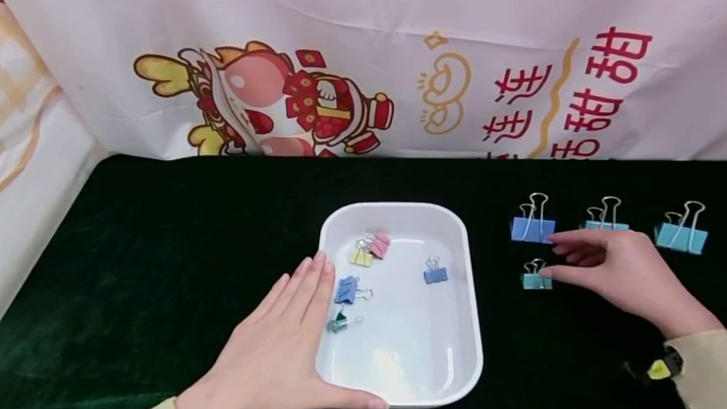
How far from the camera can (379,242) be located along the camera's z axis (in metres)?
0.58

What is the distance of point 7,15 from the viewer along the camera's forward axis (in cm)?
54.7

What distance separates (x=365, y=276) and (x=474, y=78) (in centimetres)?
30.1

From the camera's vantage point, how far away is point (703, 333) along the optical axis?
0.38 metres

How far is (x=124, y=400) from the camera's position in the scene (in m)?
0.48

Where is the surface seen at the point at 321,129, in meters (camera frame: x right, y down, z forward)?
(-0.062, -0.124, 0.696)

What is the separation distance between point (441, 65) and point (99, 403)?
1.794 feet

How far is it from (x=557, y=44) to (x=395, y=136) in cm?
24.5

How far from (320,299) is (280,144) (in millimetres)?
318

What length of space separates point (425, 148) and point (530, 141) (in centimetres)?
15.2

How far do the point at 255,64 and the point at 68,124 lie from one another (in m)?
0.28

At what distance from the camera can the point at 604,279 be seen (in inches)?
18.09

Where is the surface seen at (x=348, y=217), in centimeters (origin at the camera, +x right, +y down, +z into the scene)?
(-1.8, 1.6, 56.7)

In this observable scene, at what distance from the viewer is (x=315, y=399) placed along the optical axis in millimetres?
393

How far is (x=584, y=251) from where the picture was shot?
1.733ft

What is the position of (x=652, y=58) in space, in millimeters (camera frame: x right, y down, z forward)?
(331, -186, 528)

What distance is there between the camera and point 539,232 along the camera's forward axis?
581mm

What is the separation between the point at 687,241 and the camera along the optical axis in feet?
1.87
